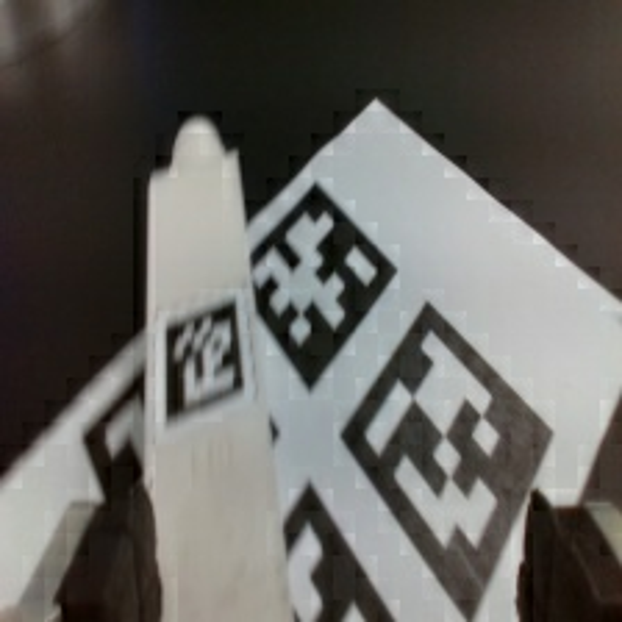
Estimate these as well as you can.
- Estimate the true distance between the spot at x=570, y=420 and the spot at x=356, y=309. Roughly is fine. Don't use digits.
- seven centimetres
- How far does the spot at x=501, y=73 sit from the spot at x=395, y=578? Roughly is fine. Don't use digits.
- eighteen centimetres
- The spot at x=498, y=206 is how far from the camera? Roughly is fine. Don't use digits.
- nineteen centimetres
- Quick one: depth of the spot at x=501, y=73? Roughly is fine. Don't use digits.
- twenty-four centimetres
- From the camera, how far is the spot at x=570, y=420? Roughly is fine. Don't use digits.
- fourteen centimetres
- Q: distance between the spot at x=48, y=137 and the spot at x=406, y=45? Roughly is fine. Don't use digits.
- nineteen centimetres
